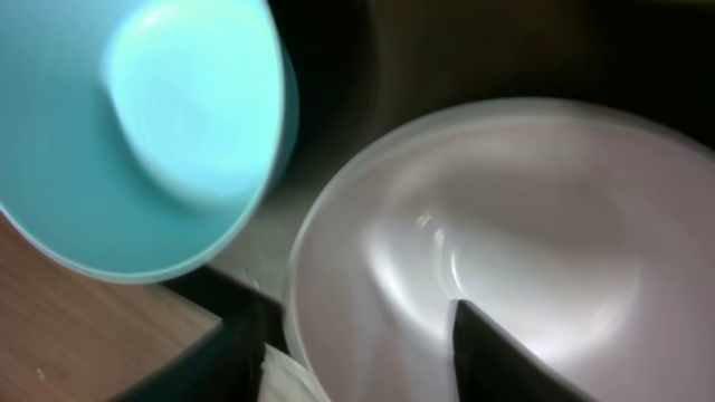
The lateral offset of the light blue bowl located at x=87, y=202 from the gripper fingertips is 11.0 cm left.
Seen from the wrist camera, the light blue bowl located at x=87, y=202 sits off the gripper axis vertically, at 0.9 cm up.
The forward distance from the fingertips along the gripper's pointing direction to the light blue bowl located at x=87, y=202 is 6.1 cm.
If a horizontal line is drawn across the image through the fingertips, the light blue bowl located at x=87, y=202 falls above it.
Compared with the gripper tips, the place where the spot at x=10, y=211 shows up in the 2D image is higher.
